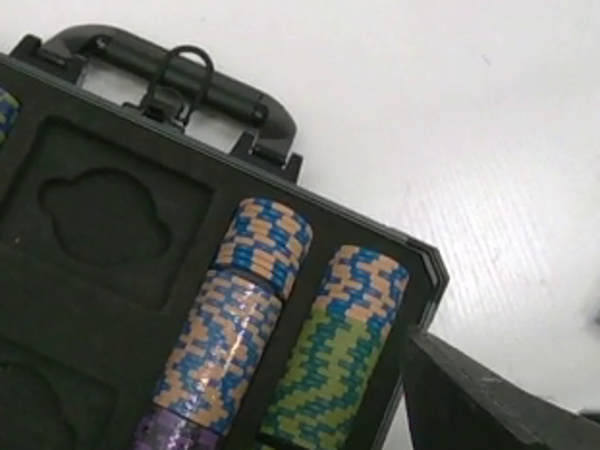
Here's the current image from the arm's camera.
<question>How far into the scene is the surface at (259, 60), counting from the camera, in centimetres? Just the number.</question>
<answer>44.7</answer>
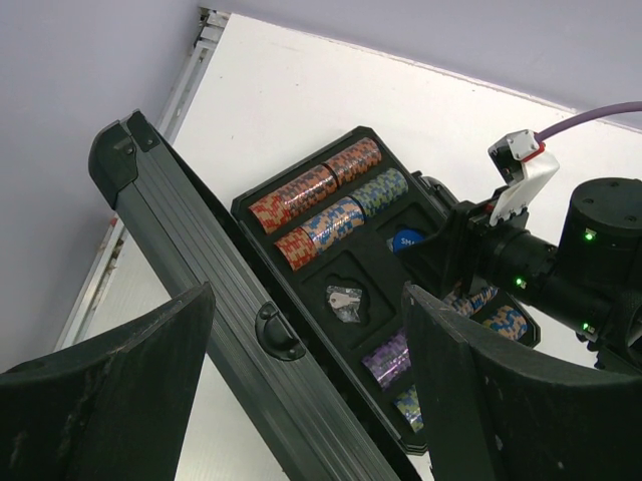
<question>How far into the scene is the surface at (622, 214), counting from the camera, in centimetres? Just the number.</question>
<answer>25.4</answer>
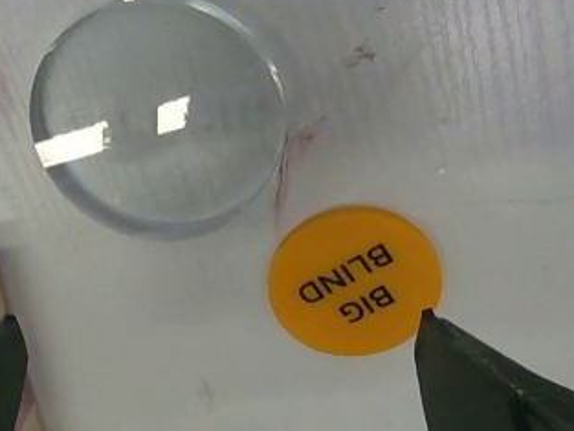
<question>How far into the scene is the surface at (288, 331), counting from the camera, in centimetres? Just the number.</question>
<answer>21.0</answer>
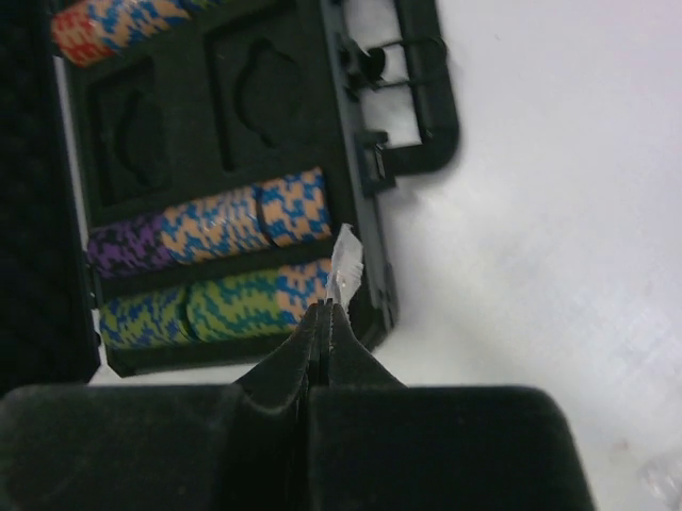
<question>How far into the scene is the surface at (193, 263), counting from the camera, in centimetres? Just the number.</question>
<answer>26.7</answer>
